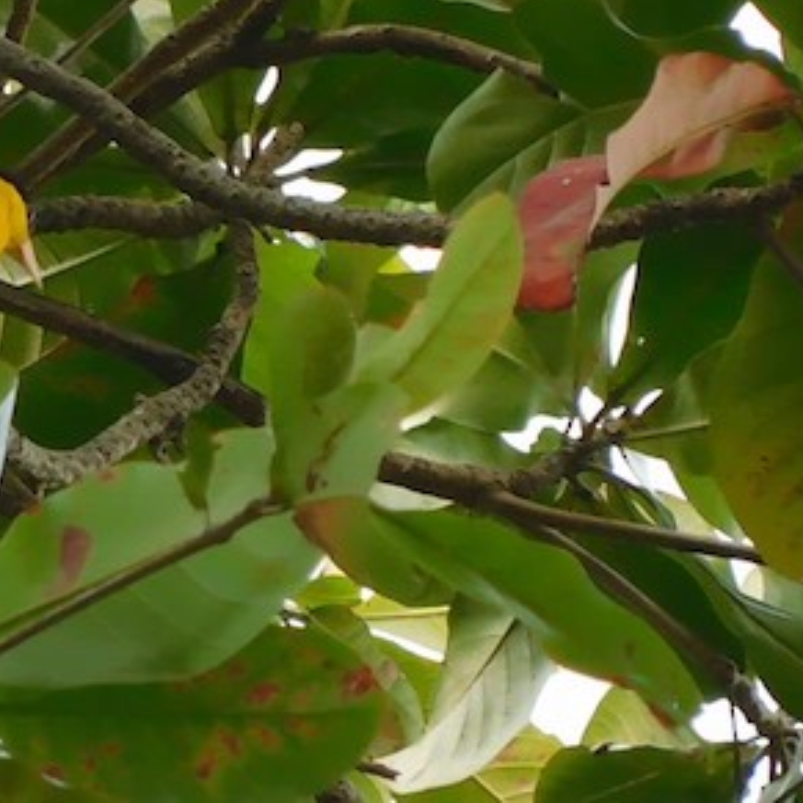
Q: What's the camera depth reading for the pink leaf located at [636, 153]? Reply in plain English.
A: Estimated at 1.53 m.
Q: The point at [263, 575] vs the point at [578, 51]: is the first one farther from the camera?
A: no
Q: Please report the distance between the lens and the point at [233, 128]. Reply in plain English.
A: Around 2.05 m.
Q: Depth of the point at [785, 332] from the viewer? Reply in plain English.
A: 1.70 m, roughly.
